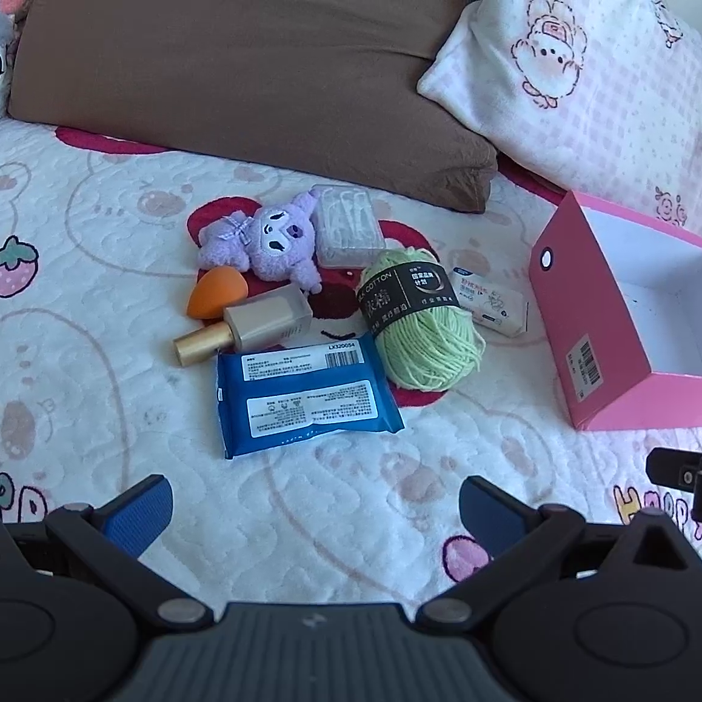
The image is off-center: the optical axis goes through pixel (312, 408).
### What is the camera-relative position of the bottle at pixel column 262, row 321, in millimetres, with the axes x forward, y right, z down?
(343, -38, -40)

